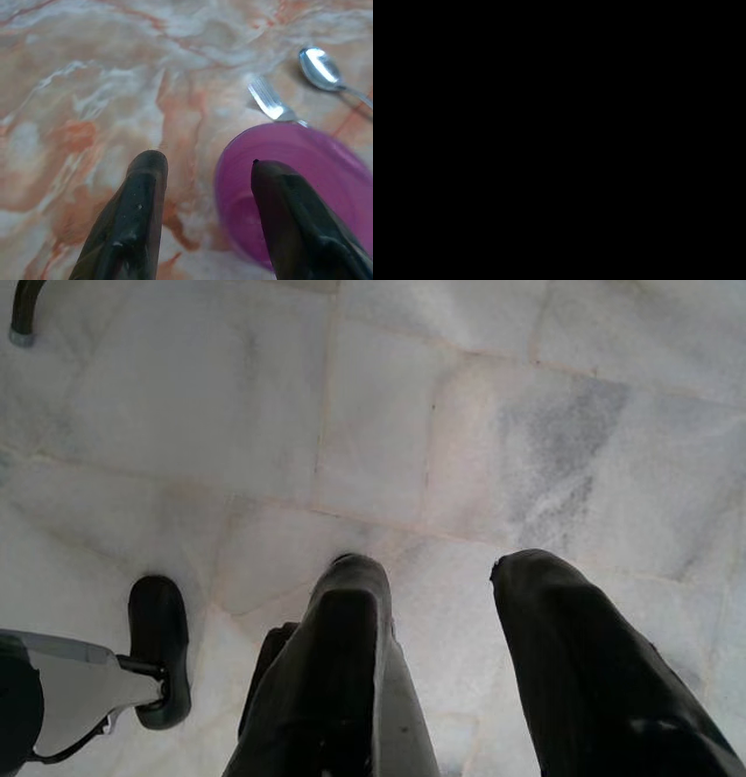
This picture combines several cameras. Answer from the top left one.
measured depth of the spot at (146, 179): 2.9 in
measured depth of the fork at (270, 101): 9.3 in
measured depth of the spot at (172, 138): 8.7 in
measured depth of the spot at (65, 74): 11.0 in
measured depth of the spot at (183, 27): 12.5 in
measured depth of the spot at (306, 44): 11.3 in
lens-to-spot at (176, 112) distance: 9.4 in
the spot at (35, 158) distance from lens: 8.6 in
